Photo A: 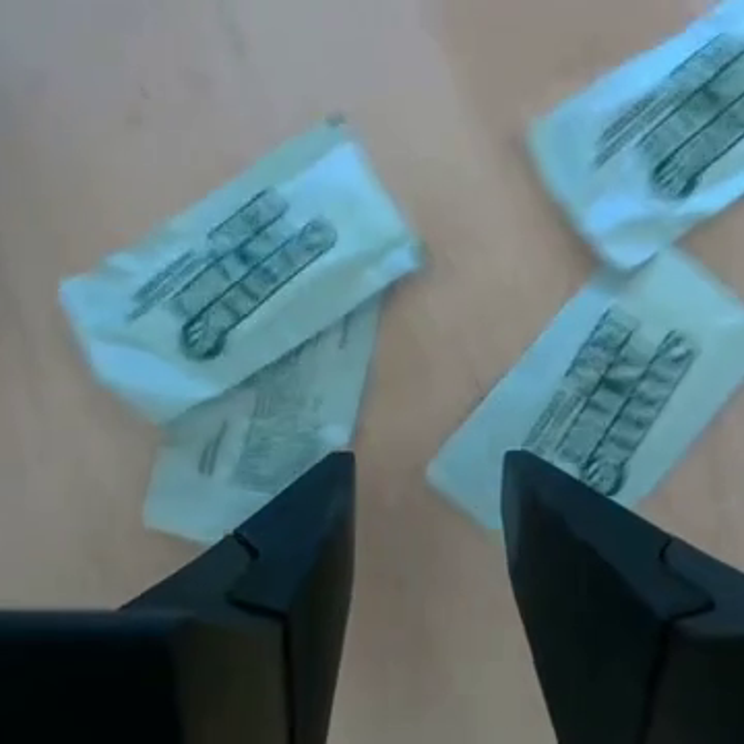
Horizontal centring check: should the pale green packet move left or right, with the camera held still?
right

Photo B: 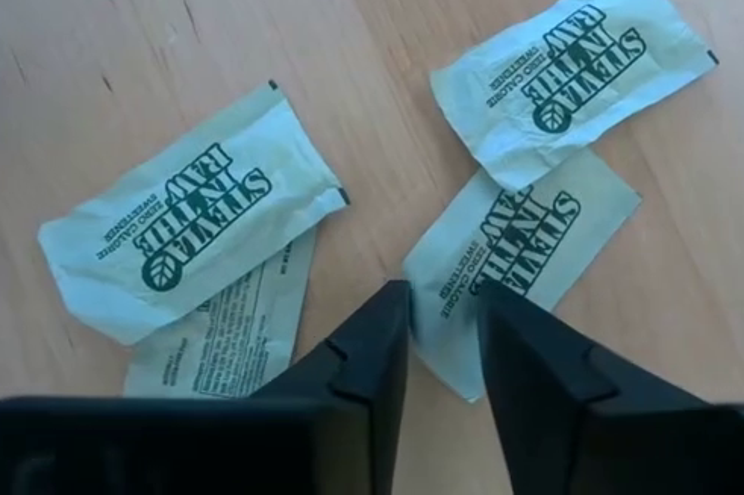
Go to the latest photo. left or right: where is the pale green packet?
left

